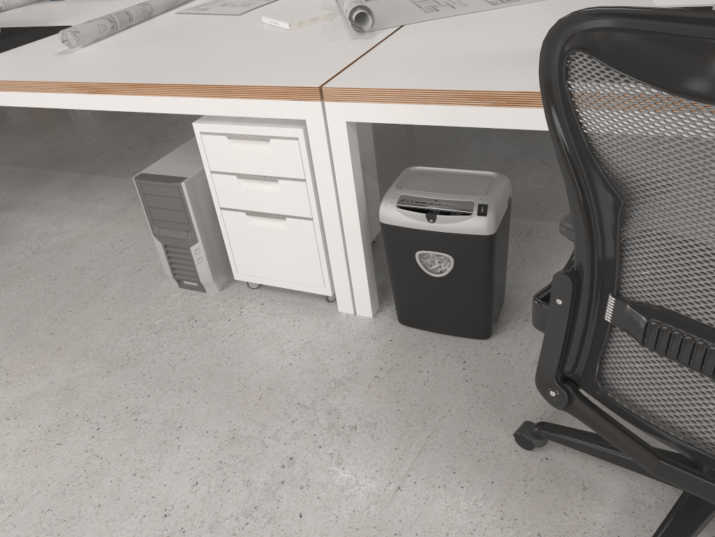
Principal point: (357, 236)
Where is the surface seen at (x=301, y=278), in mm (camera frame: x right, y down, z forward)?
(-184, 137, 2051)

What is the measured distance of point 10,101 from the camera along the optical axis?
7.15 feet

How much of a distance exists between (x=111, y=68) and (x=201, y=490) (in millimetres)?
1395

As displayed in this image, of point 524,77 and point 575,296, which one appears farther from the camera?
point 524,77

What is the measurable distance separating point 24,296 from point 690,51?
7.87 feet

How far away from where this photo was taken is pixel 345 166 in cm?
174

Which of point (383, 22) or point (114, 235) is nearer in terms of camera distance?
point (383, 22)

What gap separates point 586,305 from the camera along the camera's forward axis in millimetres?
1020

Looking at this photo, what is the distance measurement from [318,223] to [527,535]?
101 centimetres

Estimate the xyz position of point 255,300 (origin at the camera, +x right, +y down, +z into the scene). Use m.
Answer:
(-0.36, 0.22, 2.17)

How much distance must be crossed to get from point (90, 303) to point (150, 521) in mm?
1053

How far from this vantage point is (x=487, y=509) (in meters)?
1.38

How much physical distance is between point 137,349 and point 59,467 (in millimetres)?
459

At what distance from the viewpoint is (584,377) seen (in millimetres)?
1053

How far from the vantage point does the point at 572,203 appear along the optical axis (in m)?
0.97

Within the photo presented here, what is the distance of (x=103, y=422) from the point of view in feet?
5.76

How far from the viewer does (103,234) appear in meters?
2.74

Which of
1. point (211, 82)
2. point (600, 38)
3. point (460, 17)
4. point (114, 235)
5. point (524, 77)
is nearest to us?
point (600, 38)

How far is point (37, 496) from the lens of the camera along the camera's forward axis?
1565mm

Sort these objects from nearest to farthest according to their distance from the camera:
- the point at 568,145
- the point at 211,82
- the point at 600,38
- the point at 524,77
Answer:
the point at 600,38 < the point at 568,145 < the point at 524,77 < the point at 211,82

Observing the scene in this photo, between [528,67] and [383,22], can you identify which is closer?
[528,67]

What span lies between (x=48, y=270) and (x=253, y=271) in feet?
3.25

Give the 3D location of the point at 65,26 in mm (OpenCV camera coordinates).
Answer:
(-1358, -975, 2873)
